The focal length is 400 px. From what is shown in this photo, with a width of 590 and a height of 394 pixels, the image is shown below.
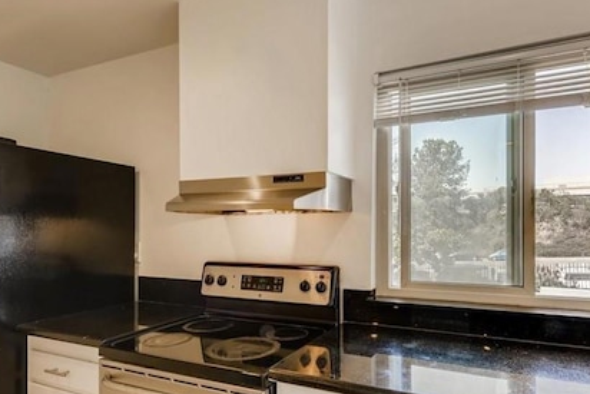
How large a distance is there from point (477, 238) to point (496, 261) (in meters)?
0.12

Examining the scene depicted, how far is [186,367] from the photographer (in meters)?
1.29

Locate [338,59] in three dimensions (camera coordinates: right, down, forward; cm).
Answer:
(18, -55, 165)

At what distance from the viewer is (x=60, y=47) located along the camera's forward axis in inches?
96.5

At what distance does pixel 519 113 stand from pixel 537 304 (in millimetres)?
757

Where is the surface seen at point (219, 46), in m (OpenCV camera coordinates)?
(-0.31, -0.63, 1.78)

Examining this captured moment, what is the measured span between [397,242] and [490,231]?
395 mm

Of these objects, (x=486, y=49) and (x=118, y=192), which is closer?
(x=486, y=49)

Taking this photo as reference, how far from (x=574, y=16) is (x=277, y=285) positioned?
1600mm

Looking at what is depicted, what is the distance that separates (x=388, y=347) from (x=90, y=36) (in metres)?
2.21

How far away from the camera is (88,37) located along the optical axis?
91.6 inches

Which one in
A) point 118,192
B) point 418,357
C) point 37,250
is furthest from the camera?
point 118,192

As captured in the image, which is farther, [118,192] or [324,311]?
[118,192]

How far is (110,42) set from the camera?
2373mm

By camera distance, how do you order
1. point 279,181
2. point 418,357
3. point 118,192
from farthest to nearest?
point 118,192 → point 279,181 → point 418,357

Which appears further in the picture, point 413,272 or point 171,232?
point 171,232

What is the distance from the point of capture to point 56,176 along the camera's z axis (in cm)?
197

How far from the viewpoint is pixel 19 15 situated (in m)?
2.11

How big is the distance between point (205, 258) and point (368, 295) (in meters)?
0.96

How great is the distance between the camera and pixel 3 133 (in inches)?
104

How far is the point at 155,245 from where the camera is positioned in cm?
238

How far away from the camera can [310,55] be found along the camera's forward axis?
1.59 metres

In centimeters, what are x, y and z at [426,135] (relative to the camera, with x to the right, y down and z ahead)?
(59, -27, 177)
